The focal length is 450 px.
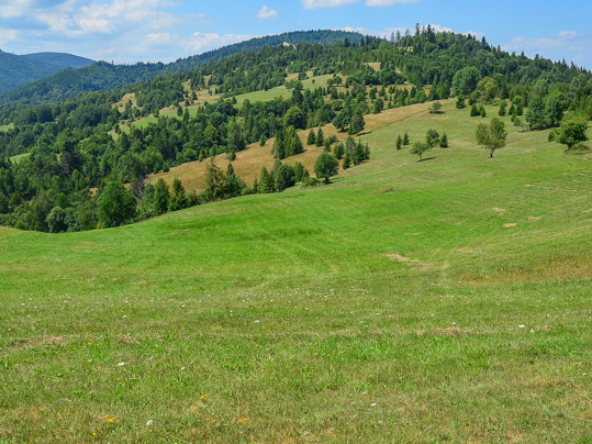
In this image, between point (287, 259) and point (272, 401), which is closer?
point (272, 401)

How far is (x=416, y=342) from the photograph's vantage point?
15498mm

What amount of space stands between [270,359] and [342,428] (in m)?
4.81

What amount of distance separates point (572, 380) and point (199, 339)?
12.4 metres

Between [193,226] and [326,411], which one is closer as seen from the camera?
[326,411]

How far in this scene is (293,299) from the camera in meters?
26.5

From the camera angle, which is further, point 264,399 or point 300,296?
point 300,296

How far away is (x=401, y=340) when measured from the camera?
52.0 ft

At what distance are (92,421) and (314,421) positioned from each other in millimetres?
5006

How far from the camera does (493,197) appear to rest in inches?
2884

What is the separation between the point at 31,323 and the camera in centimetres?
2057

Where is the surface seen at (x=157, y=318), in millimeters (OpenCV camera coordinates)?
(-6370, 4497, 21975)

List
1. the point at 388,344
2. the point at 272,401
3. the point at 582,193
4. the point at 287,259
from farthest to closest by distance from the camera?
the point at 582,193 > the point at 287,259 > the point at 388,344 > the point at 272,401

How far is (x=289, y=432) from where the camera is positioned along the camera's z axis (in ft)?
32.1

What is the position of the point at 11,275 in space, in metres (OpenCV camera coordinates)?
(-21.54, 4.06, 37.12)

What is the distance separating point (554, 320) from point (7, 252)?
4992 cm

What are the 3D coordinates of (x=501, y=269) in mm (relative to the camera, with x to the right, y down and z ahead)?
(16064, 3743, 33548)

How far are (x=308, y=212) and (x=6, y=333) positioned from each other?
61.9 m

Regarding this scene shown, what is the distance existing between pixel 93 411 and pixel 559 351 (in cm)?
1321

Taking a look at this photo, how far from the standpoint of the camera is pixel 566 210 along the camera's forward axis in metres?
59.2

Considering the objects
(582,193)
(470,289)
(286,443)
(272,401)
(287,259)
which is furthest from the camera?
(582,193)

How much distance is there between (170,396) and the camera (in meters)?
11.9

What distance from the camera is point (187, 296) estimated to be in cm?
2949
